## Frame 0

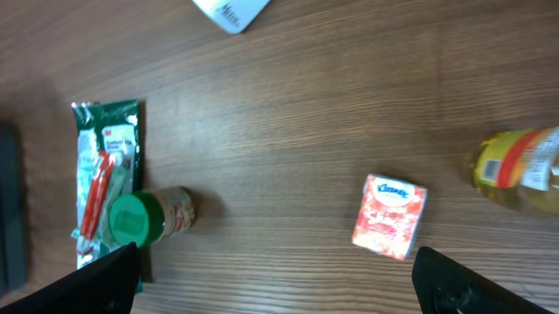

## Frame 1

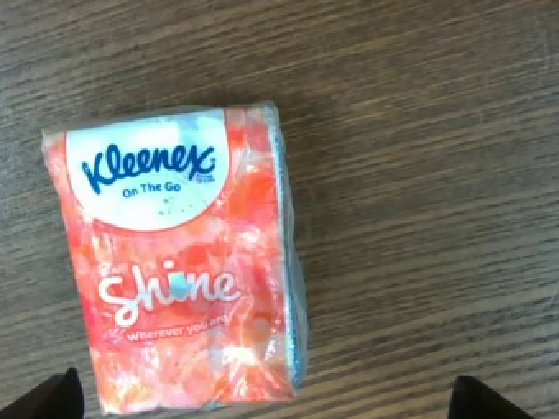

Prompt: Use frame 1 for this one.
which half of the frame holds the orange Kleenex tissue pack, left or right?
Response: left

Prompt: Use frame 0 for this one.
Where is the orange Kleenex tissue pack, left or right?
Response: right

